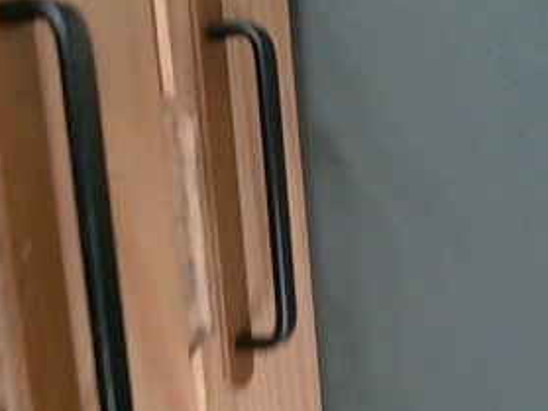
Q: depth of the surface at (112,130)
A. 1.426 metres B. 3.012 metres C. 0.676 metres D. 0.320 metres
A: D. 0.320 metres
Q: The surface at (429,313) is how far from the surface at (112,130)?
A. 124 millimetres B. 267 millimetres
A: B. 267 millimetres
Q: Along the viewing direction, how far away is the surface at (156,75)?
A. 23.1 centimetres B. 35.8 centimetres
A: B. 35.8 centimetres
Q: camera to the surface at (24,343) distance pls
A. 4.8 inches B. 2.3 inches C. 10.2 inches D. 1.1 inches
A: C. 10.2 inches
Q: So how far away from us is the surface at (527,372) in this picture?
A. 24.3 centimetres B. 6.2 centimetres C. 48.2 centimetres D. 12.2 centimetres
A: C. 48.2 centimetres
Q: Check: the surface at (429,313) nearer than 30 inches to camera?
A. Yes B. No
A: A. Yes
